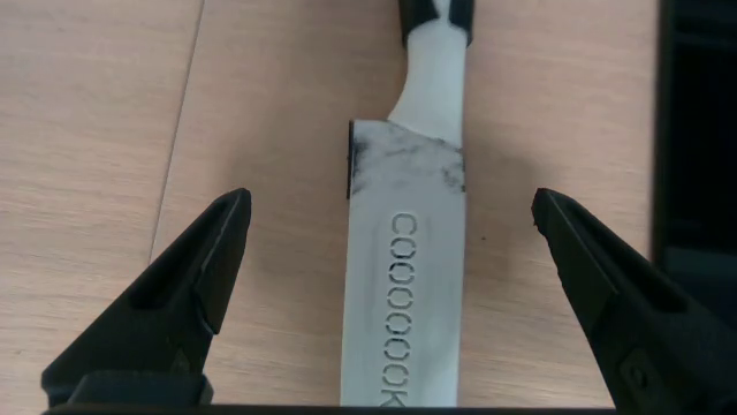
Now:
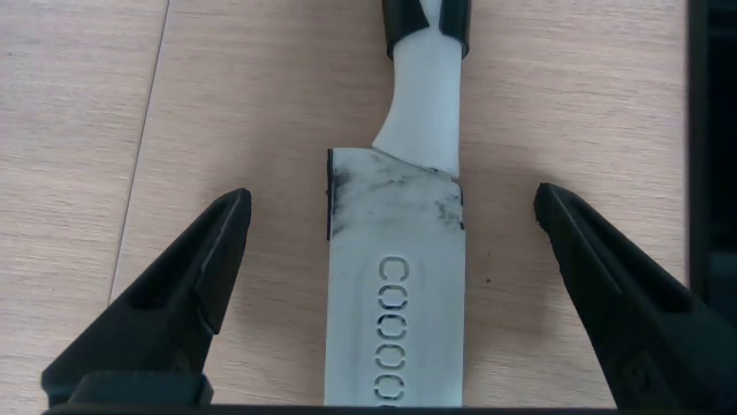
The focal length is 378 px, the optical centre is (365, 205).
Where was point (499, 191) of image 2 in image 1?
[494, 163]
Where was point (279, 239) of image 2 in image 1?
[303, 199]
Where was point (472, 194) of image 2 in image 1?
[471, 164]
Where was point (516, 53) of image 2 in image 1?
[512, 45]
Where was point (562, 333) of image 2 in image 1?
[544, 284]
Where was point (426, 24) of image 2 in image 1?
[437, 16]
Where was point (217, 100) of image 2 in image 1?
[249, 77]
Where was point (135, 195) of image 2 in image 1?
[175, 158]
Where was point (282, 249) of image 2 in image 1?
[306, 208]
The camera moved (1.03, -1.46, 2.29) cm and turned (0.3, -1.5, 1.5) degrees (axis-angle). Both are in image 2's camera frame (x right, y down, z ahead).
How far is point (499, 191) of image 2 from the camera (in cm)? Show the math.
Match in image 1: (494, 163)
Lens distortion: small
With the camera's turn undone = (494, 163) rotated by (-0.3, 1.5, -1.5) degrees = (504, 161)
Shift in y = 161 - 191 = -30 px
Pixels from centre = 161 - 205 = -44 px
Depth = (focal length * move down - pixels from centre * move ahead) / shift = (378 * (-1.46) - (-44) * 2.29) / (-30) = (-551.88 - (-100.76)) / (-30) = -451.12 / (-30) = 15.0 cm
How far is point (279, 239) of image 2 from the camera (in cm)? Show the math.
Match in image 1: (303, 199)
Lens distortion: small
With the camera's turn undone = (303, 199) rotated by (-0.3, 1.5, -1.5) degrees = (313, 202)
Shift in y = 202 - 239 = -37 px
Pixels from centre = 202 - 205 = -3 px
Depth = (focal length * move down - pixels from centre * move ahead) / shift = (378 * (-1.46) - (-3) * 2.29) / (-37) = (-551.88 - (-6.87)) / (-37) = -545.01 / (-37) = 14.7 cm
